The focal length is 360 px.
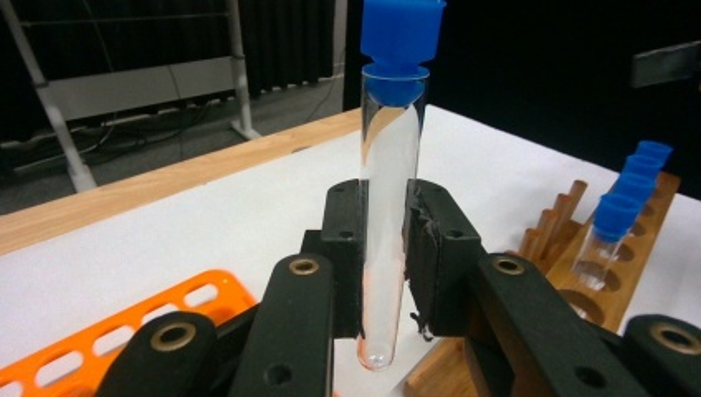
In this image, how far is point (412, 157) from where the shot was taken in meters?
0.07

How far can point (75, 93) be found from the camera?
1.35 meters

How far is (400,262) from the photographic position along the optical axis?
0.09 meters

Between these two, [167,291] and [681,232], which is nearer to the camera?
[167,291]

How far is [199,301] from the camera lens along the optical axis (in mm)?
257

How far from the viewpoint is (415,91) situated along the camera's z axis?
0.208 feet

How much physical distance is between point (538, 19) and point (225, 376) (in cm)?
102.4

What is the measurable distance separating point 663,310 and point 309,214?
0.980ft

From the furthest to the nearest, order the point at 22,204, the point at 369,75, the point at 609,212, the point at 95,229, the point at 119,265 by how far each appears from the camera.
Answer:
the point at 22,204
the point at 95,229
the point at 119,265
the point at 609,212
the point at 369,75

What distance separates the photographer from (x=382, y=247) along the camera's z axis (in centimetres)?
8.1

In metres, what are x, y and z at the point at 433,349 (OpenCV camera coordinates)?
(0.051, 0.093, 0.220)

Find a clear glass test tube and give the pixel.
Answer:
[389,205]

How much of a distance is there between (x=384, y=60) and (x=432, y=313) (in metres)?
0.06

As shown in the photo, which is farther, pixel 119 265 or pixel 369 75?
pixel 119 265

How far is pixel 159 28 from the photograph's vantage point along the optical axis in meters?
1.74

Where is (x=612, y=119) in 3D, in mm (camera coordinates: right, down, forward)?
(578, -175, 786)

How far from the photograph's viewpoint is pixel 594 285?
175 millimetres

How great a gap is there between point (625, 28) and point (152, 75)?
158.6 centimetres
